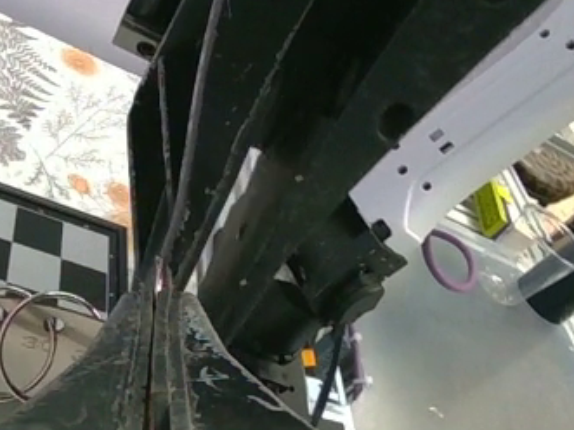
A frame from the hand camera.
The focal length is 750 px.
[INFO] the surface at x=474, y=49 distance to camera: 16 cm
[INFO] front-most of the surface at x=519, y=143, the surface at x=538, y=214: the surface at x=519, y=143
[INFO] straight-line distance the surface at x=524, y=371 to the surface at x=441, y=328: 11 cm
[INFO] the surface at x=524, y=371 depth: 81 cm
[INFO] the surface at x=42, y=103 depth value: 63 cm
